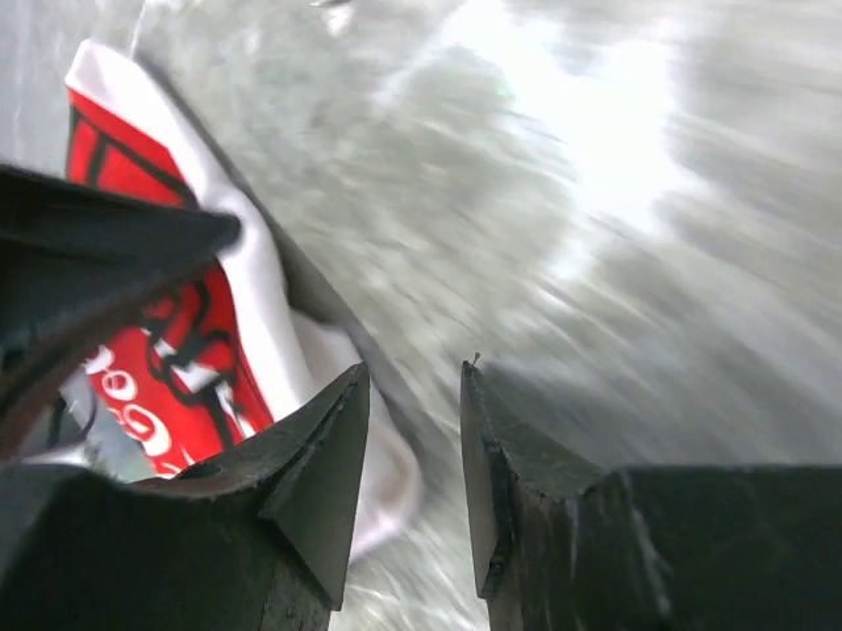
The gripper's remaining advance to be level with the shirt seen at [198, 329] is 5.5 cm.
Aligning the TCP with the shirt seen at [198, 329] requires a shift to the left.
